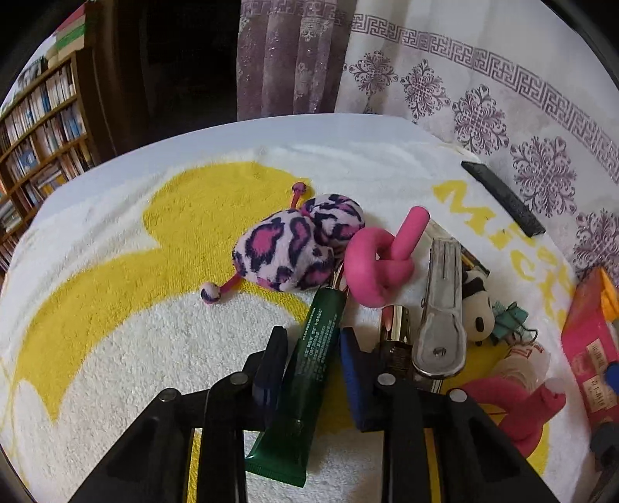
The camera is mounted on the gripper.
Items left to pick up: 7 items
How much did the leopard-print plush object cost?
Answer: I can't tell its price from the photo.
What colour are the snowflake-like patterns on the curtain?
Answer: Purplish grey
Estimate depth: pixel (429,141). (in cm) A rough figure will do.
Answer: 35
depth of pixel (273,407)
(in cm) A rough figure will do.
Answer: 7
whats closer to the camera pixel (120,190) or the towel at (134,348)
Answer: towel at (134,348)
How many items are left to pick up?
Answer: There are 7 items left to pick up.
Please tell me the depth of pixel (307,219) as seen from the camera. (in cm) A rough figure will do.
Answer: 13
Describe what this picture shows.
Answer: A black two-fingered gripper reaches over a white and yellow towel scattered with small items, including a green tube, a leopard-print plush object and pink knotted pieces, with a patterned curtain and bookshelves behind.
